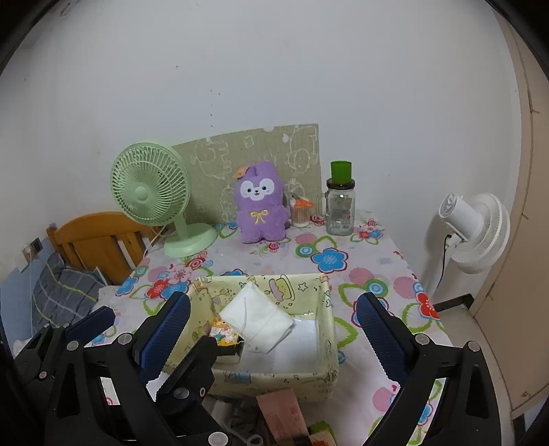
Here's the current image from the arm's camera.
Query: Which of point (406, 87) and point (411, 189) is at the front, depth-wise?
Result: Point (406, 87)
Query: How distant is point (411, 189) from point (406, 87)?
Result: 34.2 centimeters
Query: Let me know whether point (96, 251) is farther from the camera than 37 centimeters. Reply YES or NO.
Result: YES
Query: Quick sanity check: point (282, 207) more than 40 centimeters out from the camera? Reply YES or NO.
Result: YES
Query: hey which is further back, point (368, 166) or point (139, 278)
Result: Point (368, 166)
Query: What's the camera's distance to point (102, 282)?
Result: 77.4 centimeters
